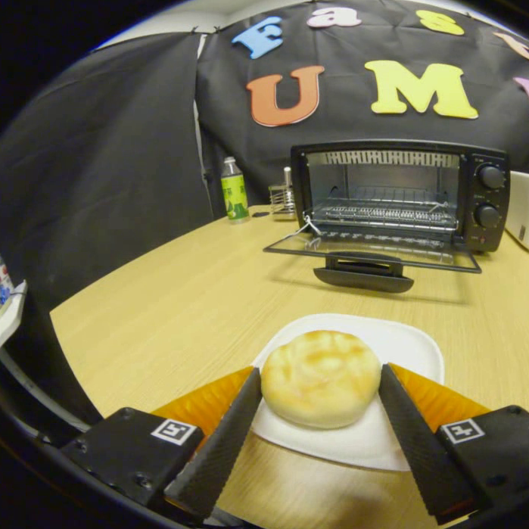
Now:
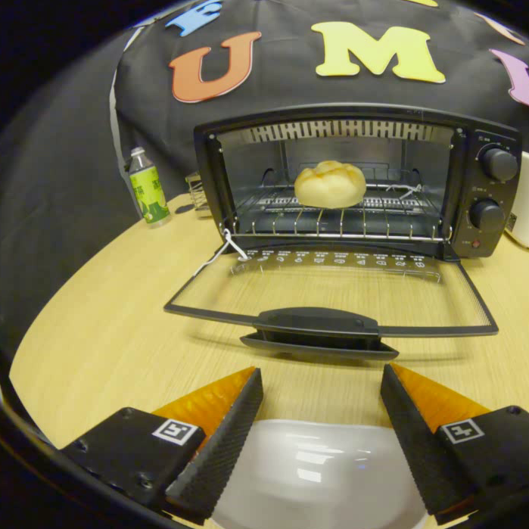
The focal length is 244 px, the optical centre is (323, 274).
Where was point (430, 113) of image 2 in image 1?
[442, 146]
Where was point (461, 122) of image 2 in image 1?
[466, 150]
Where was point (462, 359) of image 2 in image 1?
[463, 304]
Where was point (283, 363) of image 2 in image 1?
[338, 292]
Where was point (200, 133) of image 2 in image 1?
[295, 151]
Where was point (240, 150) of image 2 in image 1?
[317, 169]
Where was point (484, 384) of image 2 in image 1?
[480, 321]
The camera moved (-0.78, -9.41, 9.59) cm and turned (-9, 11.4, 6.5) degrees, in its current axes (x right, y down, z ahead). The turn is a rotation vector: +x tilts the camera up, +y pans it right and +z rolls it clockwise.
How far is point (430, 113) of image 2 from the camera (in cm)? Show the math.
Same point in image 1: (442, 146)
Lens distortion: too large to triangulate
Depth ≈ 15.0 cm
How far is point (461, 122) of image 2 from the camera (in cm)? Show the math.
Same point in image 1: (466, 150)
Lens distortion: too large to triangulate
Depth ≈ 14.8 cm
